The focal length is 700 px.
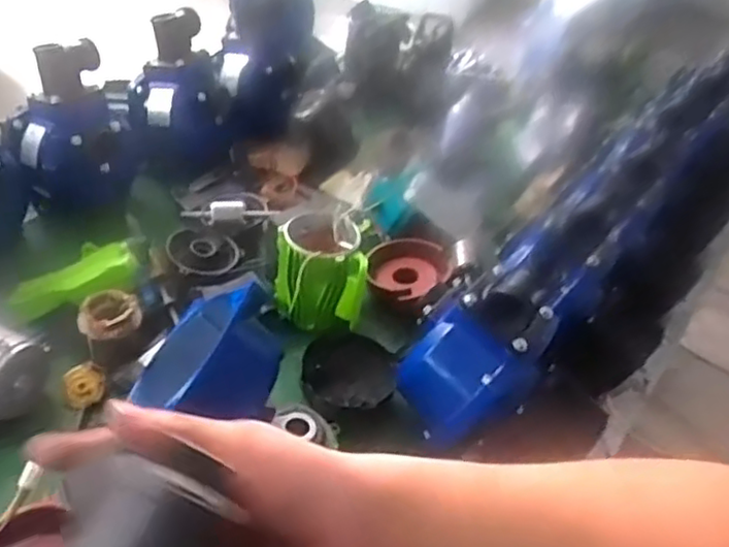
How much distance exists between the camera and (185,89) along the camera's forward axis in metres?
1.33

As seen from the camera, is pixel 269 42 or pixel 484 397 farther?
pixel 269 42

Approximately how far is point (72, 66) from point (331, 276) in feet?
1.88

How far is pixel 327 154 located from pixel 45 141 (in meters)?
0.60

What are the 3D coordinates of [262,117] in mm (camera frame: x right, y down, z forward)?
(-219, -335, 1493)

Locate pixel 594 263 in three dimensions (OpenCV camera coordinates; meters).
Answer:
(0.330, -0.014, 1.035)

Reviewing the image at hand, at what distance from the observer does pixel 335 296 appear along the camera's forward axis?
1.09 metres

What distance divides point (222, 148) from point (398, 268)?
0.45 m

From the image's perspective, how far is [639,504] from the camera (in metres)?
0.38

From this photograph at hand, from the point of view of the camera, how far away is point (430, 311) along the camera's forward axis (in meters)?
0.92

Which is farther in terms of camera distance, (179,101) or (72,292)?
(179,101)

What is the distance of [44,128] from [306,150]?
560 millimetres

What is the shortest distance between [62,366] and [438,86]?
121.6cm

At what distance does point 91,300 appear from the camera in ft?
3.22

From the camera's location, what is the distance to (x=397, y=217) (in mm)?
1362

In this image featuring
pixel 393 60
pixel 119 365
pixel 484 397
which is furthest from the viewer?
pixel 393 60

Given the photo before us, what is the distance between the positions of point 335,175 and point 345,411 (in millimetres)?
633

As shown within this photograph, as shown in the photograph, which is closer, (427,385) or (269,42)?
(427,385)

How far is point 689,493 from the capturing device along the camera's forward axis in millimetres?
371

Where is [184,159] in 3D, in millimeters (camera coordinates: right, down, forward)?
(-355, -224, 1360)

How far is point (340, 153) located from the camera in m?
1.53

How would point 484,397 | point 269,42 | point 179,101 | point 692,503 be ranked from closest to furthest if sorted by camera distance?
point 692,503 → point 484,397 → point 179,101 → point 269,42

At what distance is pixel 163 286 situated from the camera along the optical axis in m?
1.13
